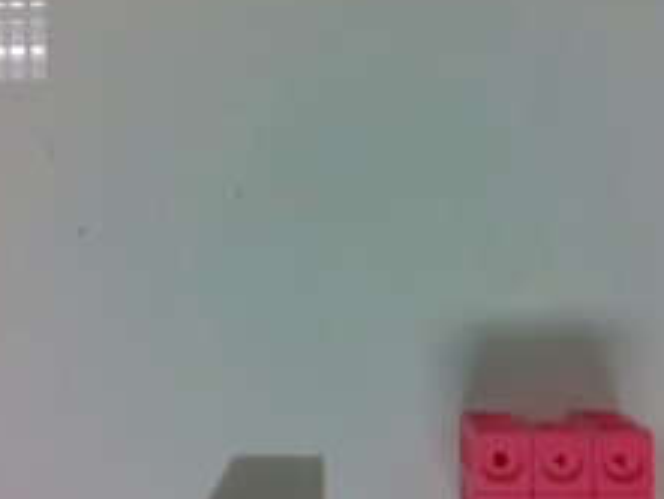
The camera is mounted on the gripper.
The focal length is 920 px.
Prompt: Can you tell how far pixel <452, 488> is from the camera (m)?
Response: Approximately 0.340m.

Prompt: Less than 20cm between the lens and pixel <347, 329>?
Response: No.

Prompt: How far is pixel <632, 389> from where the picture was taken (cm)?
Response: Approximately 33.7cm.

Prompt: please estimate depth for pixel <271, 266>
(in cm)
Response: Approximately 34.2cm.

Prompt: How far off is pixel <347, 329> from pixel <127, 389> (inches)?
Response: Approximately 3.3in.

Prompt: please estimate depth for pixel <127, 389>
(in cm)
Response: Approximately 34.5cm.

